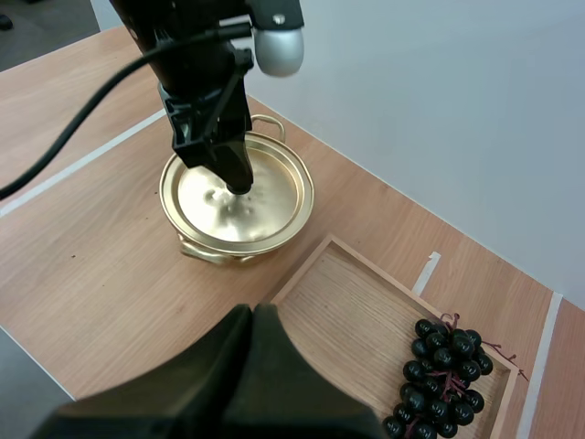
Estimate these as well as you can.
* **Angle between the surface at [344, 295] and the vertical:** 90°
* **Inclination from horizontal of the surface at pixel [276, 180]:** 7°
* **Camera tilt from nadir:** 34°
